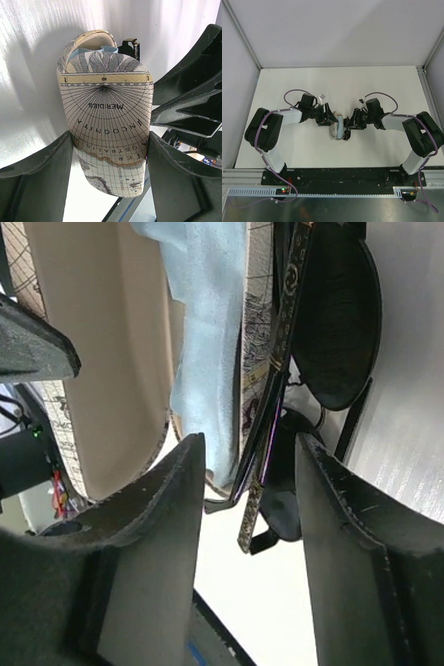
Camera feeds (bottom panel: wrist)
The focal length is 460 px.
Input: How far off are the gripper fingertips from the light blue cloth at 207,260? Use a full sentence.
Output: The gap from the gripper tips to the light blue cloth at 207,260 is around 2.3 inches.
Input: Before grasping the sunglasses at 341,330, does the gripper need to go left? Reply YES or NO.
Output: NO
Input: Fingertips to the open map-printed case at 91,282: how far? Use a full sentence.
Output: Distance from the claw tips to the open map-printed case at 91,282 is estimated at 3.2 inches.
